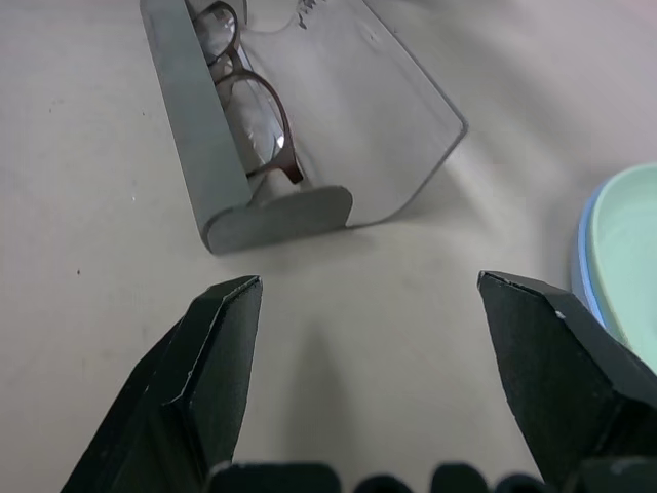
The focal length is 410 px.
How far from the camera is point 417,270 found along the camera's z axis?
0.167 metres

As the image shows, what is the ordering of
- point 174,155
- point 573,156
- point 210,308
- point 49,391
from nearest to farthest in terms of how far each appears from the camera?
point 210,308
point 49,391
point 174,155
point 573,156

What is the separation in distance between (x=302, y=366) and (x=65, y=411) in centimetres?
7.0

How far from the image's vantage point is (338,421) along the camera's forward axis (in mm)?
128

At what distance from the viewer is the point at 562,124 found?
0.257 meters

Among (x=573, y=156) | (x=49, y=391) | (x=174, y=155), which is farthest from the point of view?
(x=573, y=156)

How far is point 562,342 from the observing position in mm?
69

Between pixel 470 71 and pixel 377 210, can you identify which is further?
pixel 470 71

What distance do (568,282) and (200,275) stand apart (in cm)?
15.8

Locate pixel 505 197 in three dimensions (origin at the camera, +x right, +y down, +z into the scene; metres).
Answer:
(0.093, -0.025, 0.203)

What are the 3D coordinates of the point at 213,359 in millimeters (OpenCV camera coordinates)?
(-19, 19, 69)

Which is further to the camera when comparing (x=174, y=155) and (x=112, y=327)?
(x=174, y=155)

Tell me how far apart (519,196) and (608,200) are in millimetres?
40

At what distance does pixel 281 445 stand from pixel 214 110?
0.120 m

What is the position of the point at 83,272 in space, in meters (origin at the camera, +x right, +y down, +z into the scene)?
(-0.081, 0.009, 0.136)

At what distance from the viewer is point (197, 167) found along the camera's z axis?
14.2cm

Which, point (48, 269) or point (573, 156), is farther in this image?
point (573, 156)

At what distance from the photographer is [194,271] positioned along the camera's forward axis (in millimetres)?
145

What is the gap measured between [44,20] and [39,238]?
0.135 meters

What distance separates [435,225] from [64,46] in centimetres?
19.8

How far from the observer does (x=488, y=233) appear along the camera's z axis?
7.37 inches

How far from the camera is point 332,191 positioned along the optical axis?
0.483 feet

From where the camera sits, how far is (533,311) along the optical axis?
7.9 centimetres
